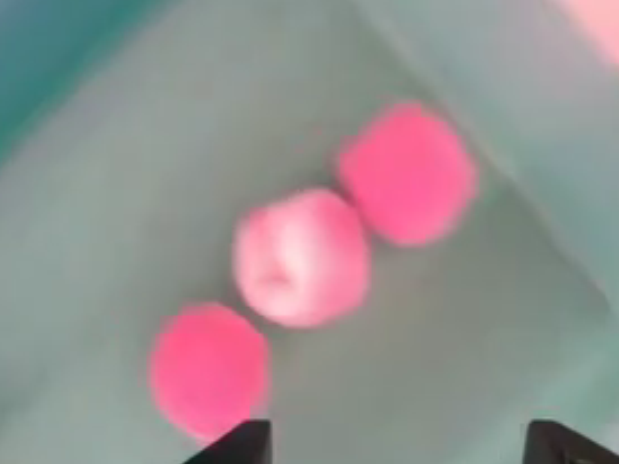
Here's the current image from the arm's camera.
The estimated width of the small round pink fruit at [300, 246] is 32 mm.
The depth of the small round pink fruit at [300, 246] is 164 mm.
